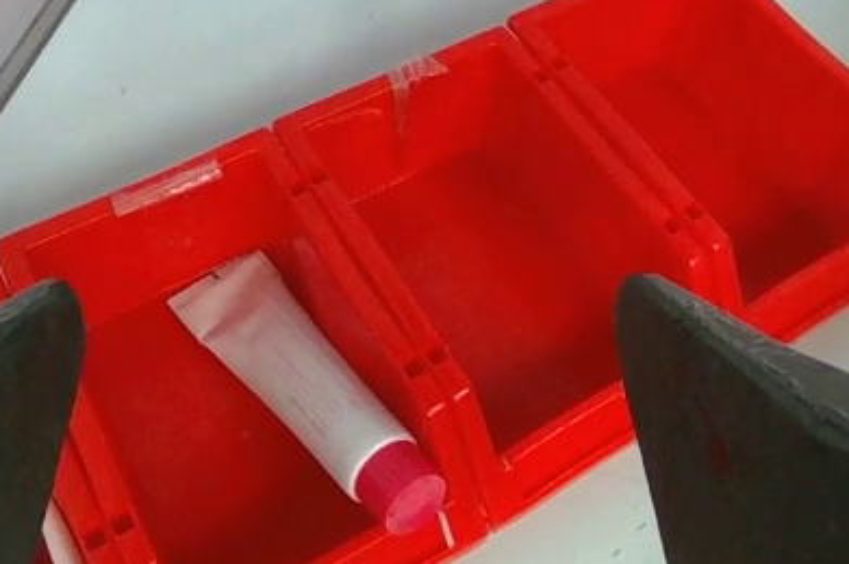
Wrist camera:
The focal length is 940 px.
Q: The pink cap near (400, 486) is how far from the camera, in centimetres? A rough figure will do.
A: 32 centimetres
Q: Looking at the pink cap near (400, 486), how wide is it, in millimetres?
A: 32 millimetres
